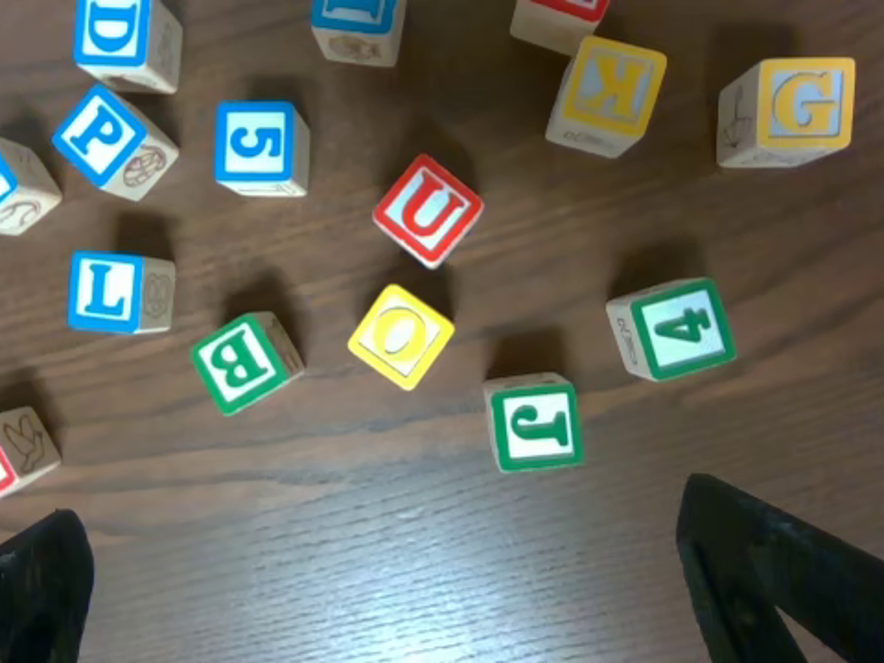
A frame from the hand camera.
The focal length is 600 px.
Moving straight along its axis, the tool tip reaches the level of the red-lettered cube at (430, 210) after 14.5 cm.
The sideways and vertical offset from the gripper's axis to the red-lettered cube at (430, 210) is 2.3 cm to the right and 2.0 cm up.
